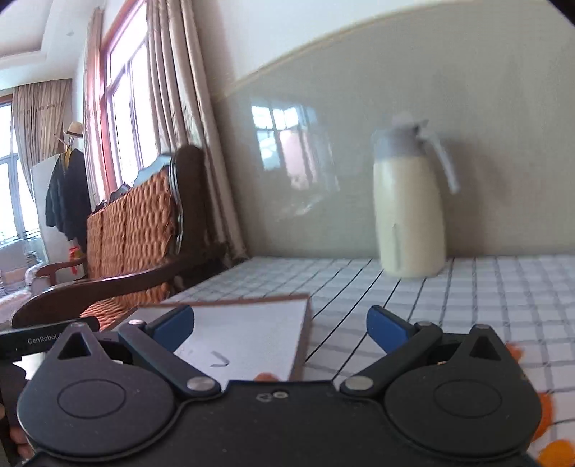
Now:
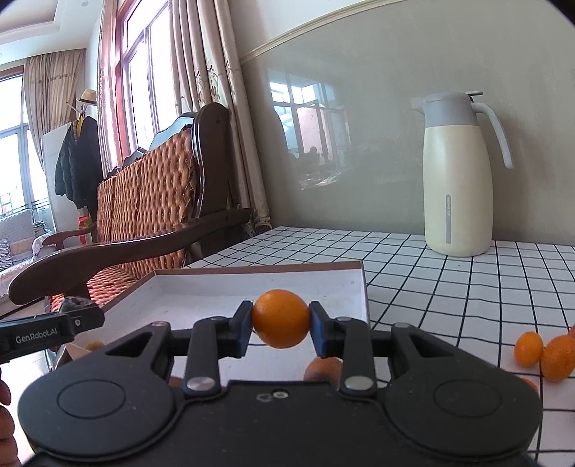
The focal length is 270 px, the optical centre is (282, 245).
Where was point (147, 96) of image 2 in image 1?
[130, 129]
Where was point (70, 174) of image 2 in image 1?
[59, 206]
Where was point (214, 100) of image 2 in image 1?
[189, 140]
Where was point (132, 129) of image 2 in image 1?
[118, 163]
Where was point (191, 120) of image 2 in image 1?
[168, 160]
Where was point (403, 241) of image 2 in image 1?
[362, 268]
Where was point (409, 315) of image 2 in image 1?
[350, 338]
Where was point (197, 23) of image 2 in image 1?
[172, 64]
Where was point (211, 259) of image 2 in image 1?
[189, 292]
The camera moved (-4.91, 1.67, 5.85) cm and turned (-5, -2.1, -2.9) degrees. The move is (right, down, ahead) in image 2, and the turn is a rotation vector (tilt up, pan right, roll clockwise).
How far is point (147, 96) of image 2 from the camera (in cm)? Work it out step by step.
In image 1: (130, 129)
Lens distortion: too large to triangulate
Depth ≈ 133.9 cm
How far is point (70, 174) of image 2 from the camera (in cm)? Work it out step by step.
In image 1: (59, 206)
Lens distortion: too large to triangulate
Depth ≈ 172.4 cm
